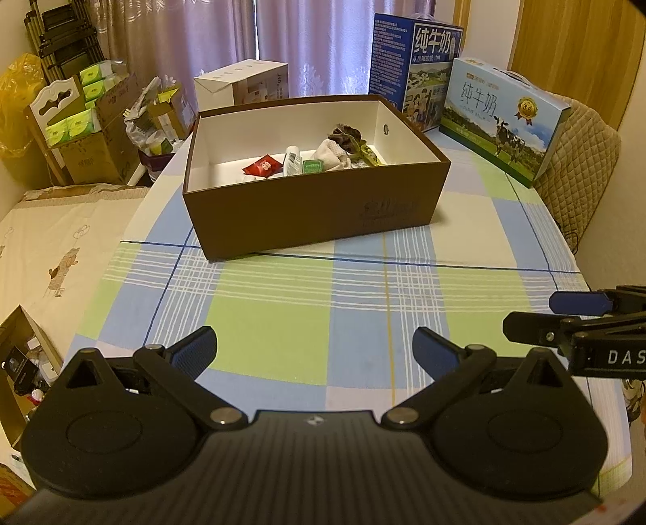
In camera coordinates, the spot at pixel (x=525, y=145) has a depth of 485 mm.
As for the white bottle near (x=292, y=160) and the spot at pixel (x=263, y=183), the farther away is the white bottle near (x=292, y=160).
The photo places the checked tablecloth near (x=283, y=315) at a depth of 346 mm.
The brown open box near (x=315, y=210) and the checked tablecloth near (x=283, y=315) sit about 133 mm from each other.
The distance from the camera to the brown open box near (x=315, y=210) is 369 mm.
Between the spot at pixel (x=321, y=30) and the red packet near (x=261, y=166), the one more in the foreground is the red packet near (x=261, y=166).
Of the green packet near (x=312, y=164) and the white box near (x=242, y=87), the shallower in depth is the green packet.
